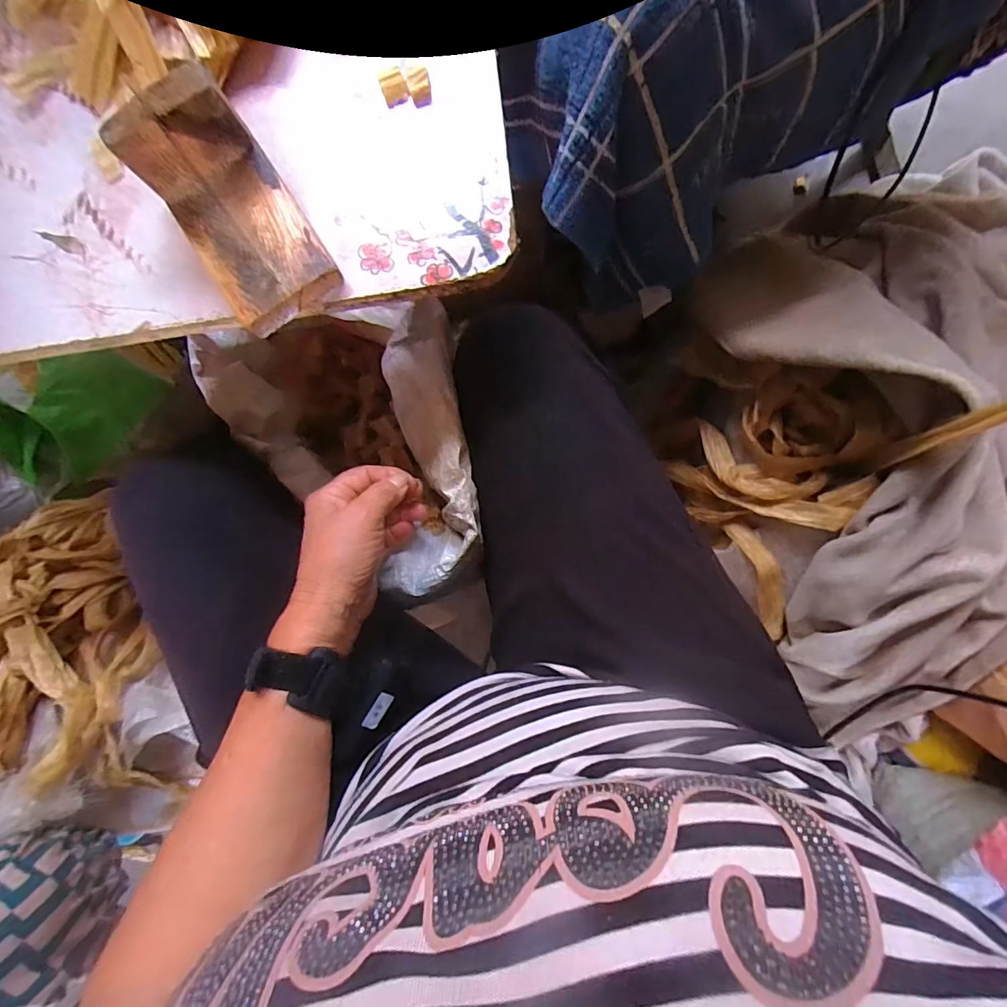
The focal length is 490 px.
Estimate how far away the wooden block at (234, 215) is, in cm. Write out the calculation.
Endpoints: (143, 90), (309, 313)
Physical span ≈ 15.0 cm
Span in the image = sqrt((309 - 143)^2 + (313 - 90)^2) = 278 px
Distance from the camera = focal length * physical span / span in the image = 490 * 15.0 / 278 = 26.4 cm
